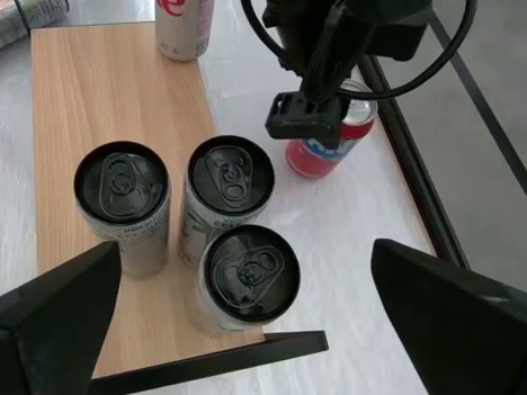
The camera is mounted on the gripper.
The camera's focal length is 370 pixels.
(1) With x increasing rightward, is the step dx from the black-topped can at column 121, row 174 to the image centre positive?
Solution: Yes
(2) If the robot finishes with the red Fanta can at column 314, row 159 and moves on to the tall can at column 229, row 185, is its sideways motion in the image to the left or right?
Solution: Left
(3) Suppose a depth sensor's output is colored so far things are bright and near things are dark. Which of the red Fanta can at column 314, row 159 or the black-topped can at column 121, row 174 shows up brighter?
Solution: The red Fanta can
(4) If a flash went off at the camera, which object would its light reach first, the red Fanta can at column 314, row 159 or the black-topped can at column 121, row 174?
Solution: The black-topped can
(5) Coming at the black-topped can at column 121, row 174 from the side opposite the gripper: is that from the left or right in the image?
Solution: Left
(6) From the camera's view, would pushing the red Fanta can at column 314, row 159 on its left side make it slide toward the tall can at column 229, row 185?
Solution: No
